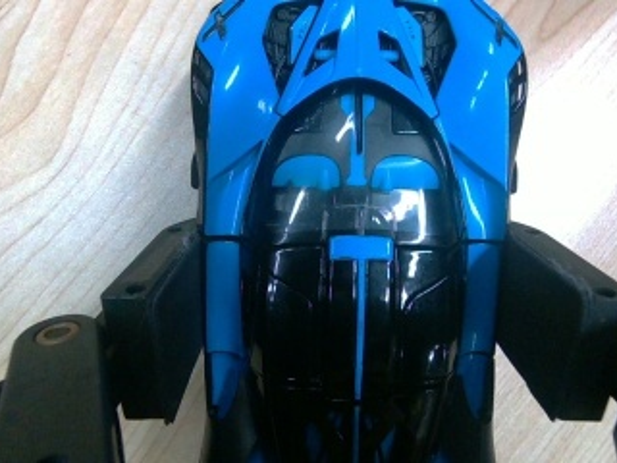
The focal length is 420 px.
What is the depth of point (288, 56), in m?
0.076
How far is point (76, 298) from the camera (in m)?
0.125
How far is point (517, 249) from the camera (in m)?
0.076
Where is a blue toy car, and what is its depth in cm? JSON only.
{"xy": [361, 93], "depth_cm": 7.4}
